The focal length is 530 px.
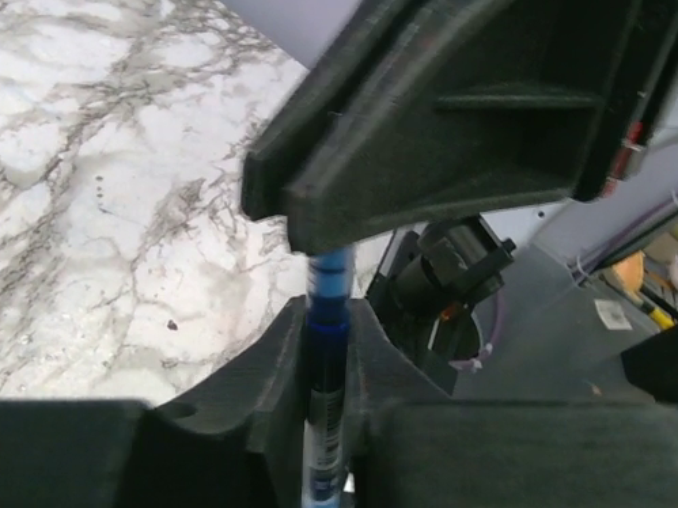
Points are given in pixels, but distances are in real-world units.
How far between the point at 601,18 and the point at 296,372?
10.0 cm

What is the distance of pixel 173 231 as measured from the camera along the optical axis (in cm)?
49.6

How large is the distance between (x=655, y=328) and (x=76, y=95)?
0.891 meters

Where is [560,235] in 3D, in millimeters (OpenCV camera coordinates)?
(342, -28, 811)

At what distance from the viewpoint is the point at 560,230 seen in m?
0.805

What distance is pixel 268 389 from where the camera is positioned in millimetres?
86

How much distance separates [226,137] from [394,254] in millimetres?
234

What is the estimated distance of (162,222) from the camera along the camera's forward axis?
49.6cm

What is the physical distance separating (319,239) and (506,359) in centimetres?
59.0

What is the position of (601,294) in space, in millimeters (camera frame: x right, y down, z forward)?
(413, 63, 826)

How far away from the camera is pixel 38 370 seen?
0.377 m

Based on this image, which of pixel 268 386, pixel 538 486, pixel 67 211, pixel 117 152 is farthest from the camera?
pixel 117 152

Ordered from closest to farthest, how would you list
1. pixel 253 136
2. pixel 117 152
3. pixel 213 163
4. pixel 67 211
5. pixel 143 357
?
pixel 143 357
pixel 67 211
pixel 117 152
pixel 213 163
pixel 253 136

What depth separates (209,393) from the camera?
0.275 feet

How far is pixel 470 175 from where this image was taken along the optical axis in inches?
4.83

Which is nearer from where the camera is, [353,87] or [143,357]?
[353,87]

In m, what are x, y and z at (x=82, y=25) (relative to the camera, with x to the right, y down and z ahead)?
(-0.281, -0.251, 0.580)

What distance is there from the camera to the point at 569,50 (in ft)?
0.389

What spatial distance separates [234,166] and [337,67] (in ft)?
1.643

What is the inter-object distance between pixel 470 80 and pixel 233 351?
15.40 inches

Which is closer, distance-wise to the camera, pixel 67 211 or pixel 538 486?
pixel 538 486

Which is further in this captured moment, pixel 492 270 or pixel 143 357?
pixel 492 270

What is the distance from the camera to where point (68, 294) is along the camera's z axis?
41.6 cm
